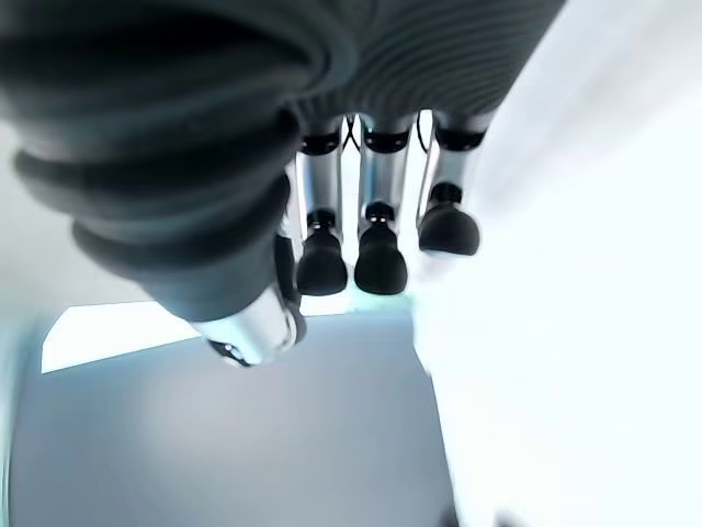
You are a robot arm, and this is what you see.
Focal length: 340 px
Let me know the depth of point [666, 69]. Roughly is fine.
Its depth is about 21 centimetres.
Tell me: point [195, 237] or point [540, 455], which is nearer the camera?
That's point [195, 237].
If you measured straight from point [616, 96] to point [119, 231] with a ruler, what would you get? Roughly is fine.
The distance is about 33 centimetres.
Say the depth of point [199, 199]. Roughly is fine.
That's 6 centimetres.
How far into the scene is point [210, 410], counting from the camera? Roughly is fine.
It's about 90 centimetres away.
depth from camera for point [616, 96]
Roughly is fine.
That's 25 centimetres.
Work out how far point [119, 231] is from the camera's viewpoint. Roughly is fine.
7 centimetres.
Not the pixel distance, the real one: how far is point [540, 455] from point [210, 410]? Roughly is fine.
Around 74 centimetres, point to point.
